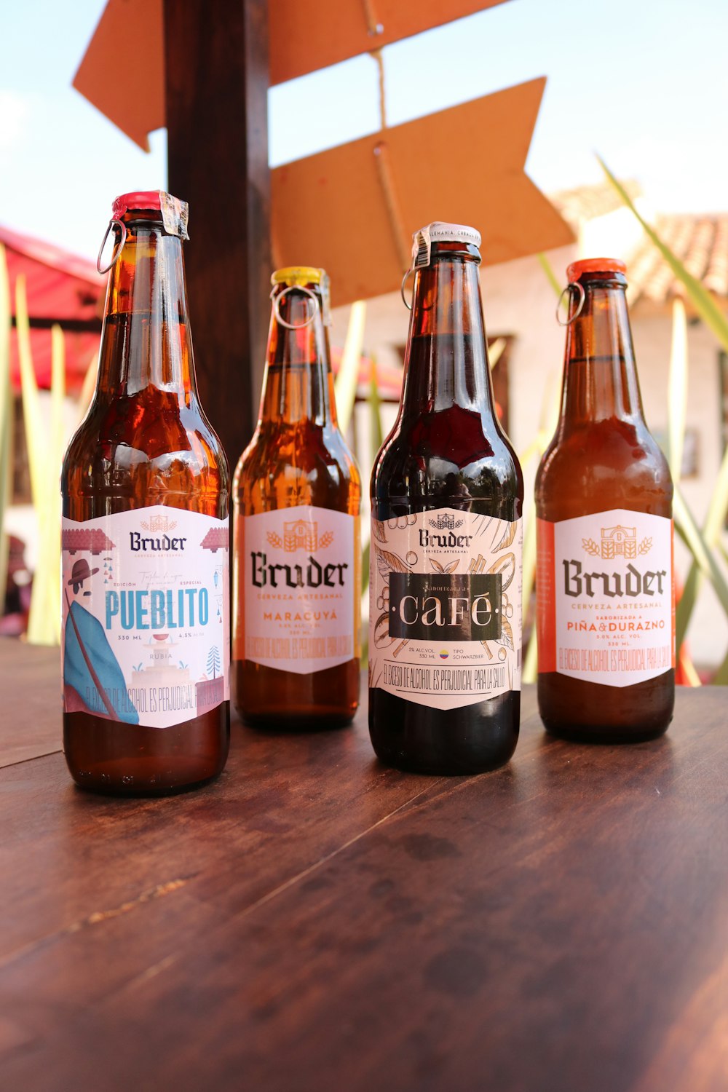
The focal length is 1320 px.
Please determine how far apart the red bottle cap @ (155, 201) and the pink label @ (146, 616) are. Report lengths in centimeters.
approx. 16.1 centimeters
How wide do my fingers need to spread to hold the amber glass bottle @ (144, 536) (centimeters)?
approx. 6.2 centimeters
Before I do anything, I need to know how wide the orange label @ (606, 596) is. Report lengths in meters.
approx. 0.076 meters
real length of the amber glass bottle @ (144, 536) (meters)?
approx. 0.230 meters
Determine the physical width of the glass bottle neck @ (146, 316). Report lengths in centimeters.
approx. 3.2 centimeters
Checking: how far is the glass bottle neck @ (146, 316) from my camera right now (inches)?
approx. 20.5 inches
